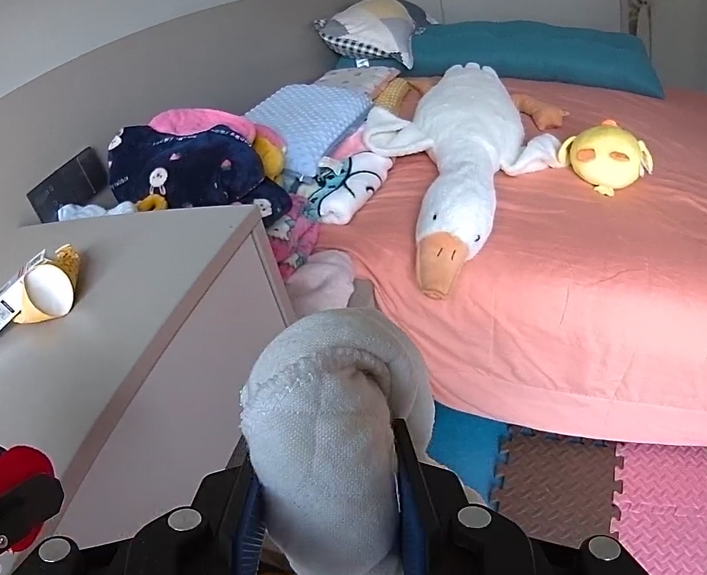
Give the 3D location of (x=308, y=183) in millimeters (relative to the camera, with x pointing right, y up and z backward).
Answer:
(-88, 209, -862)

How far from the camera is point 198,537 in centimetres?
6.7

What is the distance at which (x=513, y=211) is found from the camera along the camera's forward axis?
82.4cm

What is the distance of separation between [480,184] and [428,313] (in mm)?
254

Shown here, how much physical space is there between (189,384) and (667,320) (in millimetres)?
759

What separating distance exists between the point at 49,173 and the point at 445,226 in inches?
27.63

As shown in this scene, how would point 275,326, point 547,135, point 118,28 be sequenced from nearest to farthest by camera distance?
point 275,326
point 118,28
point 547,135

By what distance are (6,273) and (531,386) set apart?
92.9 centimetres

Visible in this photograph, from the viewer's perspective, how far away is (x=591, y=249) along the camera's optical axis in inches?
28.22

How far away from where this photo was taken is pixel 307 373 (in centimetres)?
9.1

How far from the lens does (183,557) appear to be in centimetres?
6.3

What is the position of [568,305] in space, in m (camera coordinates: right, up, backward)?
(0.372, -0.025, -0.697)

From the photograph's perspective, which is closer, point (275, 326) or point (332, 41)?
point (275, 326)

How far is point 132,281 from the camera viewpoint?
0.355m

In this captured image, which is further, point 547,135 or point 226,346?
point 547,135

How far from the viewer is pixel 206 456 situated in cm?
35.9

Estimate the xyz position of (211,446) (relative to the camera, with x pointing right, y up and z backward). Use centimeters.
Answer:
(-12.9, -14.3, -36.5)

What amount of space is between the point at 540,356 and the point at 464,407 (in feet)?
0.755

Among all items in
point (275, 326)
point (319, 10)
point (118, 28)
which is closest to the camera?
point (275, 326)

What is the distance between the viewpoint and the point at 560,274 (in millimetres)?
700

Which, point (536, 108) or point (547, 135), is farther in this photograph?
point (536, 108)

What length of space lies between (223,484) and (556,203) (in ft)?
2.974

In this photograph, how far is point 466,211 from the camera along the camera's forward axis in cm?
71.7
